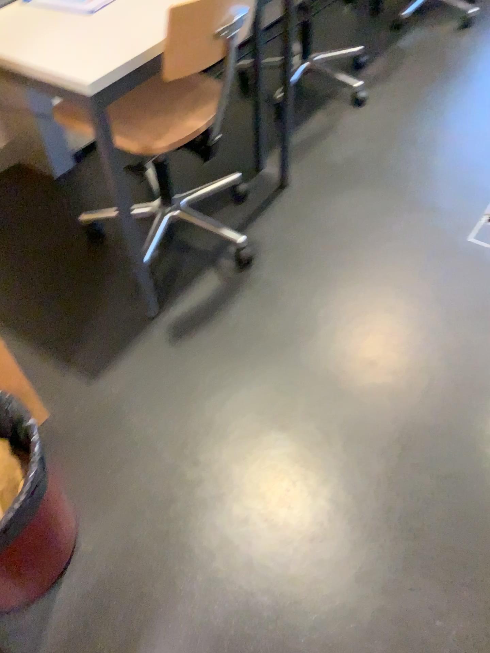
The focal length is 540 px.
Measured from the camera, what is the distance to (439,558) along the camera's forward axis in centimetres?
116

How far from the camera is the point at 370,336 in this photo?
156 cm

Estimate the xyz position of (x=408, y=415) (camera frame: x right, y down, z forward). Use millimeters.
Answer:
(422, 247, 1391)

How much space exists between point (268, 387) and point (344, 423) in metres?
0.22

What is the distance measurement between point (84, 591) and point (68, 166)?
5.16 ft

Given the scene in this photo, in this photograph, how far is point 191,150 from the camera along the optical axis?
6.89 ft

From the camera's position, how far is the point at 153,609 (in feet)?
3.70

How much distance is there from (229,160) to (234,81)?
303 mm

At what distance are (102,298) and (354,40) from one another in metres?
2.06

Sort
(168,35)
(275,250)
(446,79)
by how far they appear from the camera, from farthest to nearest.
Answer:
(446,79) → (275,250) → (168,35)

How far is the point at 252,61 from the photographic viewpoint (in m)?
1.79

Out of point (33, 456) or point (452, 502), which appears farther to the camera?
point (452, 502)

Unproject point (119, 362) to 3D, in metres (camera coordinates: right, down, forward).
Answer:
(-0.35, 0.12, 1.55)

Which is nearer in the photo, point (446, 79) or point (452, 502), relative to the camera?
point (452, 502)

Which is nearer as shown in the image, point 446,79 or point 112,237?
point 112,237

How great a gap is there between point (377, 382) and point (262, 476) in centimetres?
41

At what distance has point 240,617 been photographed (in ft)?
3.64

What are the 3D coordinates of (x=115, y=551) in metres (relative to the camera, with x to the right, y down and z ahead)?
(-0.29, 0.52, 1.21)

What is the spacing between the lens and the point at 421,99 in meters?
2.42

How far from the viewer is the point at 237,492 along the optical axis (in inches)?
50.5

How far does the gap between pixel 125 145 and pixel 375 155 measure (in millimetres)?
1129

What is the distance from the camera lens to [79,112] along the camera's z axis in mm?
1944

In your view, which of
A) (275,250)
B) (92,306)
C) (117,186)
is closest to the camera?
(92,306)
